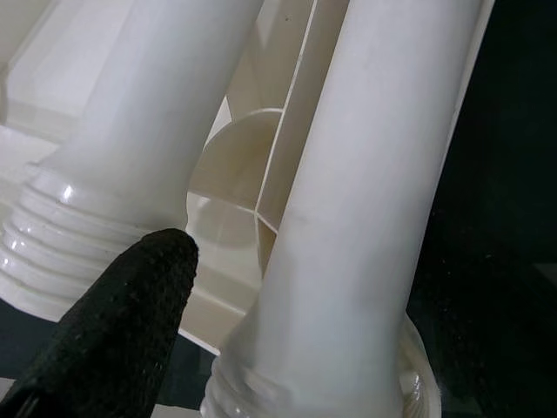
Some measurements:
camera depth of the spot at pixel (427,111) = 85 mm
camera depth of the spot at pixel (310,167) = 87 mm
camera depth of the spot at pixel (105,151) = 93 mm
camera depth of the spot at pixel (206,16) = 97 mm
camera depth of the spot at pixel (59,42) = 234 mm
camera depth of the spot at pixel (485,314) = 69 mm
